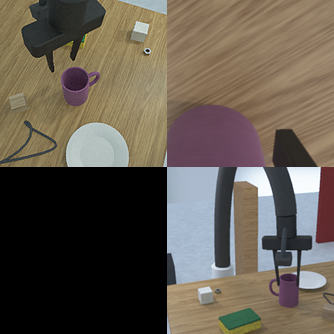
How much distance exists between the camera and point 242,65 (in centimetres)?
19.7

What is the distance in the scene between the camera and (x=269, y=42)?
0.194m

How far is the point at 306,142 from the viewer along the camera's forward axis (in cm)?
21.6

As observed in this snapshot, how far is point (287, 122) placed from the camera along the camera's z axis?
21.1 cm
